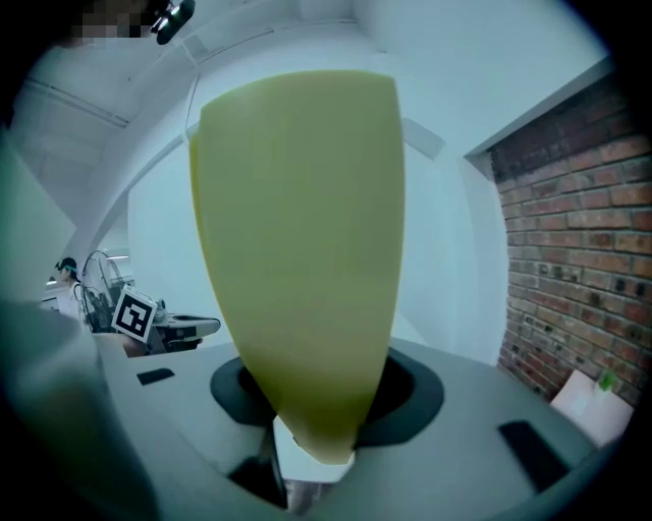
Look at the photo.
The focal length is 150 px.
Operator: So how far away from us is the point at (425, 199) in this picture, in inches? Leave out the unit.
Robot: 24.4
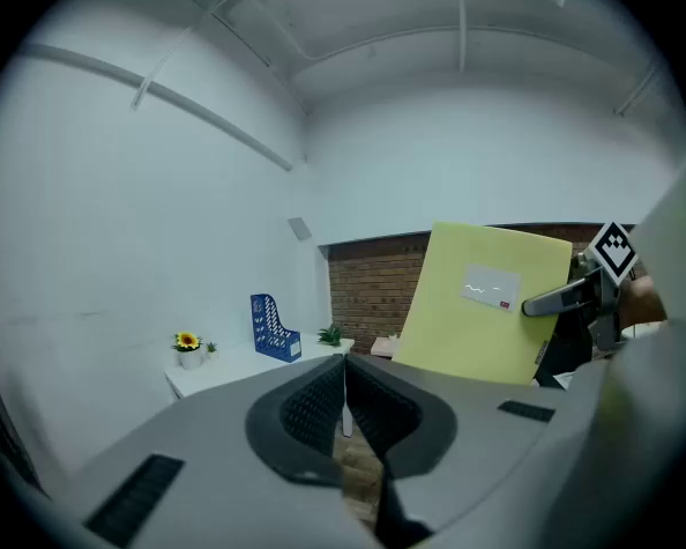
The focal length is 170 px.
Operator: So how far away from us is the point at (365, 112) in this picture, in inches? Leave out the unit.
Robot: 51.9
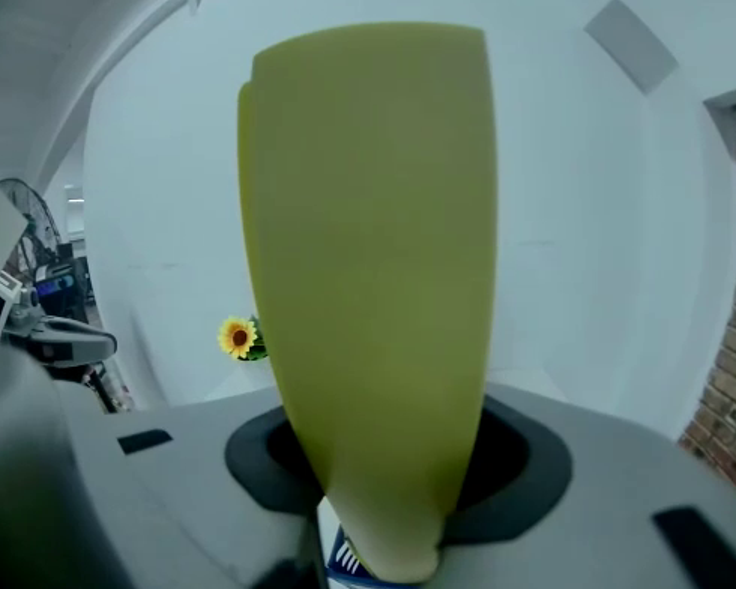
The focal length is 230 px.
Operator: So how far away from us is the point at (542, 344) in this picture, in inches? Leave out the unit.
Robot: 17.0
